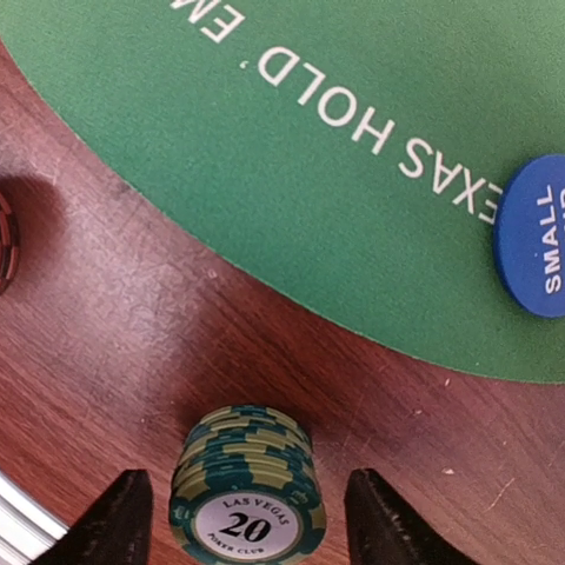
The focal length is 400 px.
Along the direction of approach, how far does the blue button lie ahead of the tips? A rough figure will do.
~24 millimetres
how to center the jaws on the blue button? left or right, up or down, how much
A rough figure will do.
Right: 86 millimetres; up: 60 millimetres
